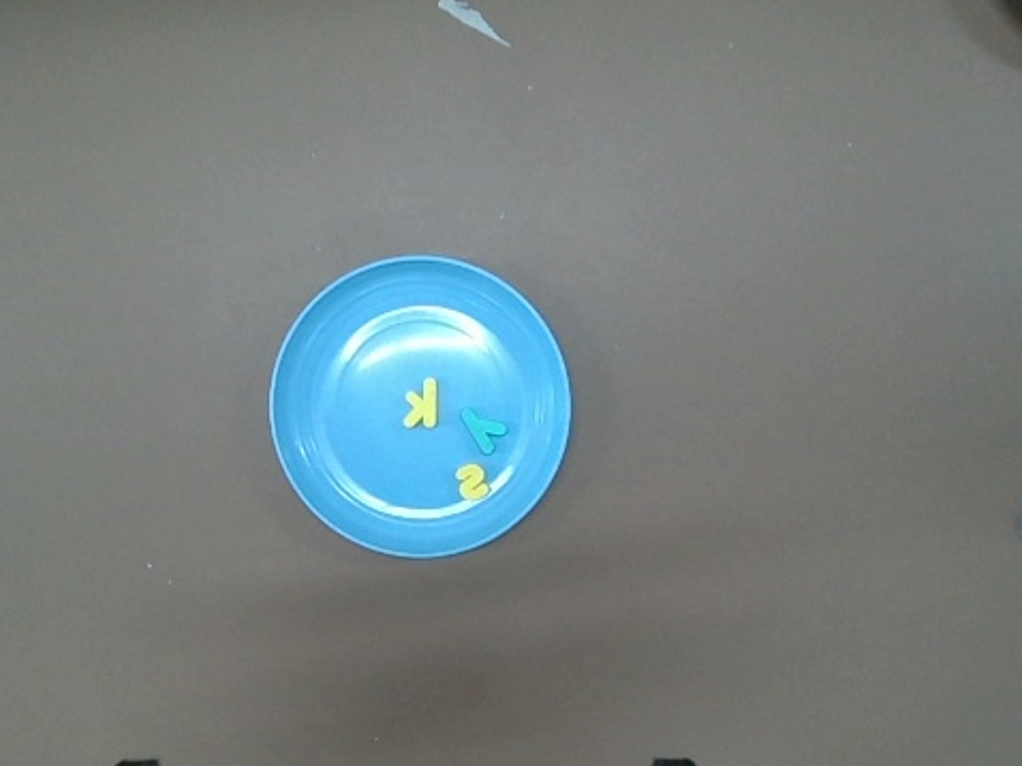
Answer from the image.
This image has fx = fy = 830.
narrower than 8.4 centimeters, the blue plate at pixel column 420, row 390? Answer yes or no. -> no
